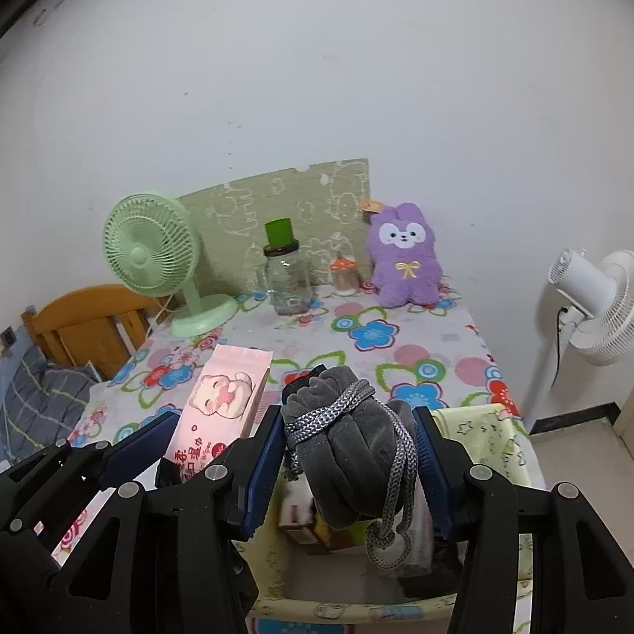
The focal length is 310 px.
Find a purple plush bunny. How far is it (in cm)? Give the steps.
Position in the image: (401, 237)
Endpoints: (374, 261), (434, 250)
Apparent size = √((434 − 374)² + (261 − 250)²) = 61 px
True size ≈ 11.9 cm
Distance from the camera = focal length × true size / apparent size = 310 × 11.9 / 61 = 60.5 cm
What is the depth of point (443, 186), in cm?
58.0
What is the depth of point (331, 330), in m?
0.535
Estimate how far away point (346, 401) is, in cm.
10.4
